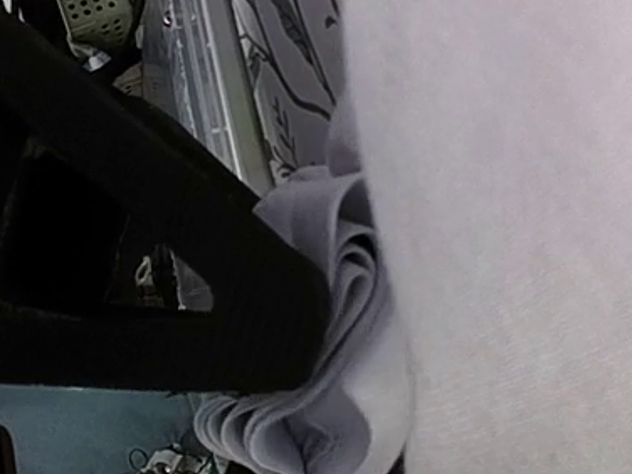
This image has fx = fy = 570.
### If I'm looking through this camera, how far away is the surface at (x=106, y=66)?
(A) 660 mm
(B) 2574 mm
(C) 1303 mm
(A)

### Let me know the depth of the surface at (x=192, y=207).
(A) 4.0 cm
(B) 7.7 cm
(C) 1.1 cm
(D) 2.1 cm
(B)

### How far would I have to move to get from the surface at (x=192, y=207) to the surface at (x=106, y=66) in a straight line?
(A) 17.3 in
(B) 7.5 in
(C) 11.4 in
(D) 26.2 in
(D)

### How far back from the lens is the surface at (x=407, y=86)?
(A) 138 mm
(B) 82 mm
(B)

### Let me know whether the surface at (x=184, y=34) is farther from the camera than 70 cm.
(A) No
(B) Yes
(A)

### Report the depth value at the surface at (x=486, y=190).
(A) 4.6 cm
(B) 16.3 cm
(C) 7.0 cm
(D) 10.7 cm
(C)

